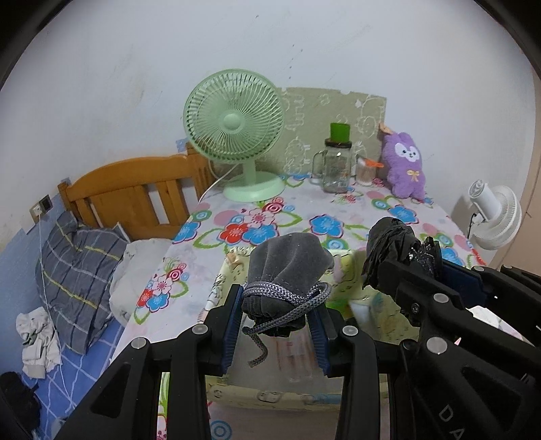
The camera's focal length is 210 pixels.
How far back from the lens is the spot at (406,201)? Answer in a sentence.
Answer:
The spot at (406,201) lies at roughly 49.7 centimetres from the camera.
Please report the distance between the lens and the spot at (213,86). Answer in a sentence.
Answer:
The spot at (213,86) appears at a camera distance of 31.9 centimetres.
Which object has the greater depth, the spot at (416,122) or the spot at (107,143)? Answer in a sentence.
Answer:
In this photo, of the spot at (416,122) and the spot at (107,143), the more distant one is the spot at (107,143).
